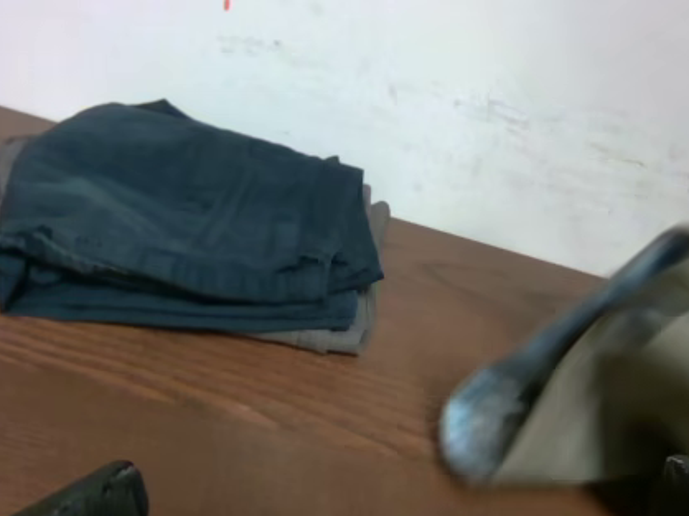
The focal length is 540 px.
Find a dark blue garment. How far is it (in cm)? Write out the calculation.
Location: (175, 225)
Endpoints: (2, 203), (368, 228)
Size in pixels = √((368 − 2)² + (228 − 203)²) = 367 px
Physical size ≈ 25.7 cm
Depth = focal length × physical size / size in pixels = 540 × 25.7 / 367 = 37.8 cm
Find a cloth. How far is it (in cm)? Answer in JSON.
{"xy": [673, 381], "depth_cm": 27.2}
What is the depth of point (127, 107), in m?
0.466
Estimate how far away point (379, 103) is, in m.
0.542
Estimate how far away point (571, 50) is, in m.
0.513
